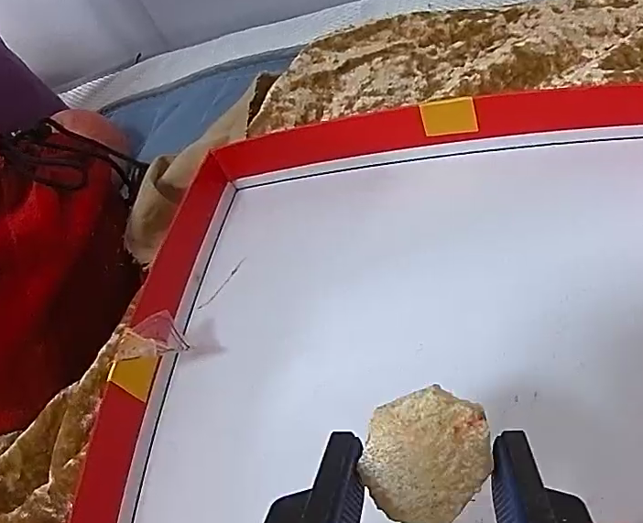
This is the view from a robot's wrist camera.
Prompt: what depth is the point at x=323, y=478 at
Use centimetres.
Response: ~10 centimetres

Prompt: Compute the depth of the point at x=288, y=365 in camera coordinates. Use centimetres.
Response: ~22 centimetres

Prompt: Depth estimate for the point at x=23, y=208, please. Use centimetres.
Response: ~25 centimetres

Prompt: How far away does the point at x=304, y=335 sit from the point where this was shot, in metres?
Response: ~0.22 metres

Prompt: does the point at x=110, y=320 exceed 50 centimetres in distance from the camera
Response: No

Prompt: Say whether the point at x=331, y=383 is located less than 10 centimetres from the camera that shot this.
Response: No

